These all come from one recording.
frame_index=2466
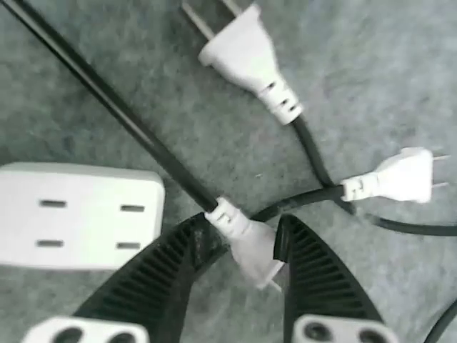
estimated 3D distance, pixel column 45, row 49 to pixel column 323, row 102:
3.9 inches
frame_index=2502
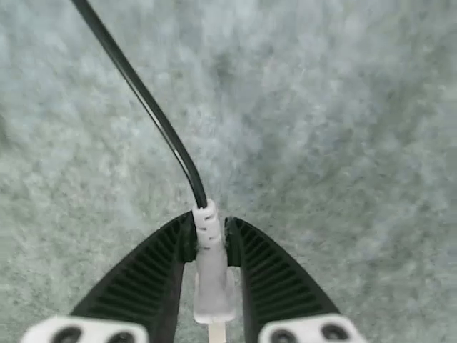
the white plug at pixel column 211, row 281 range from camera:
4.7 inches
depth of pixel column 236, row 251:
4.5 inches
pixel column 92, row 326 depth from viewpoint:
2.8 inches
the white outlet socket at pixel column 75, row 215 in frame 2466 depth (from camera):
4.3 inches
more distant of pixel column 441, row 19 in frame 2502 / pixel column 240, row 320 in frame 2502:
pixel column 240, row 320 in frame 2502
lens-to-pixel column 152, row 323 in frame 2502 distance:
3.0 inches
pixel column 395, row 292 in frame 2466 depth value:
6.5 inches
